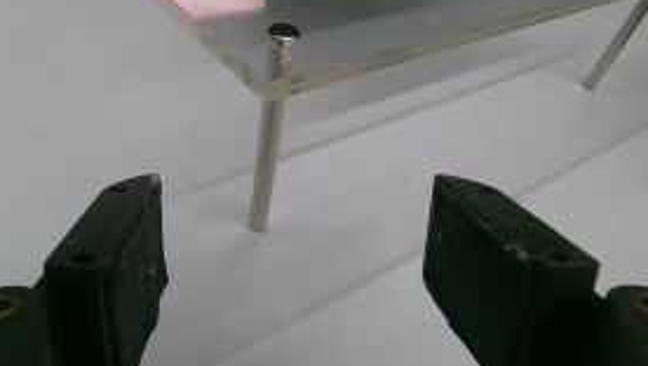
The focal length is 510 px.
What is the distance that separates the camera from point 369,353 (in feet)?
0.507

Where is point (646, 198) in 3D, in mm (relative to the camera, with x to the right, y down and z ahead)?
(144, 8, 246)

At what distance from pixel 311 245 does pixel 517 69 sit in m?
0.173

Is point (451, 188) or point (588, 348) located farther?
point (451, 188)

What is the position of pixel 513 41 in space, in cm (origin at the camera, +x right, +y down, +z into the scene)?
(10.4, -7.9, 30.3)

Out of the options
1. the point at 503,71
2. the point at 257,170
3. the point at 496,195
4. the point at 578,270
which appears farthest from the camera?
the point at 503,71

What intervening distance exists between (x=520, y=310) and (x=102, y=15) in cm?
20.3

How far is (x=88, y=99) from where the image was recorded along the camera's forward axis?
18.2cm

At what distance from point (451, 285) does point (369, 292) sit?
0.075 meters

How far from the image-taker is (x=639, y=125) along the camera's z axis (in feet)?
0.936

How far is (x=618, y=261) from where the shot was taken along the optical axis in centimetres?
21.5

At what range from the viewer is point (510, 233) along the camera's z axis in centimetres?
8.4

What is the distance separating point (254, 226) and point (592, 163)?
0.170 metres

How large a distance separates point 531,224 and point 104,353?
0.070 m

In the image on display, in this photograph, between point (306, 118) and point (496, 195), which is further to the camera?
point (306, 118)

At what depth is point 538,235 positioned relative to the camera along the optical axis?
0.083 meters

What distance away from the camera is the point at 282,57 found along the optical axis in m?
0.122

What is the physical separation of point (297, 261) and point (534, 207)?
0.357 feet

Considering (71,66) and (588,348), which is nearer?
(588,348)

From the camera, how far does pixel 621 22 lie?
359 mm

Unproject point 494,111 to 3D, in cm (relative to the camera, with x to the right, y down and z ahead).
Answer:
(7.9, -3.3, 25.4)

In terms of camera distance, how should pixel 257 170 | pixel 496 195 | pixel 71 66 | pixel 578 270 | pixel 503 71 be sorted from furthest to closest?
pixel 503 71, pixel 71 66, pixel 257 170, pixel 496 195, pixel 578 270

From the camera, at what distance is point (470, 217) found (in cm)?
9.1
